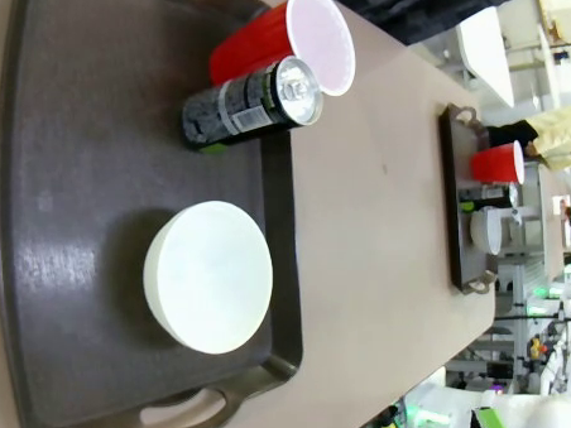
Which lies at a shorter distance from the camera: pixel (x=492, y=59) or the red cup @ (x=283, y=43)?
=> red cup @ (x=283, y=43)
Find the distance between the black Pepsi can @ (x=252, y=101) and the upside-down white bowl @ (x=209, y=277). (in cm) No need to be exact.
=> 13
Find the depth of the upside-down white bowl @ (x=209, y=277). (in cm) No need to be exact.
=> 34
